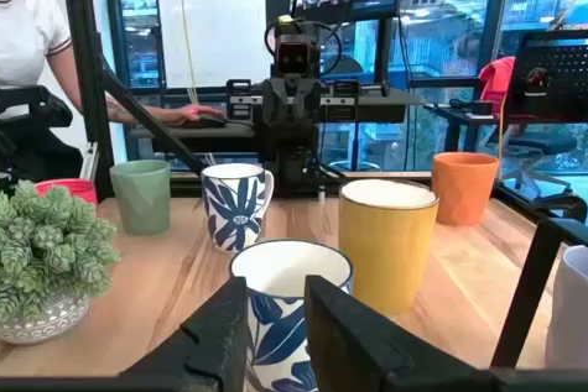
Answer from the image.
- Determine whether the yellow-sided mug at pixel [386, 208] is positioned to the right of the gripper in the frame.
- yep
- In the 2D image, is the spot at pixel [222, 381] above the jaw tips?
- nope
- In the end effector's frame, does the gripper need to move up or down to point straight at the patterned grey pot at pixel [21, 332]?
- down
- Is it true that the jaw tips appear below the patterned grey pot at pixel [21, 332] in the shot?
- nope
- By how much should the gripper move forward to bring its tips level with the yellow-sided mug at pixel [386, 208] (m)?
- about 0.24 m
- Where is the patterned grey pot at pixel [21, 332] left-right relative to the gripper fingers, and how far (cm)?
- 20 cm to the left
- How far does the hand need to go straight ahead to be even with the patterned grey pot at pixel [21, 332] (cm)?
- about 19 cm
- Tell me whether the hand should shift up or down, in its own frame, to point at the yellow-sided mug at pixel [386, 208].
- down
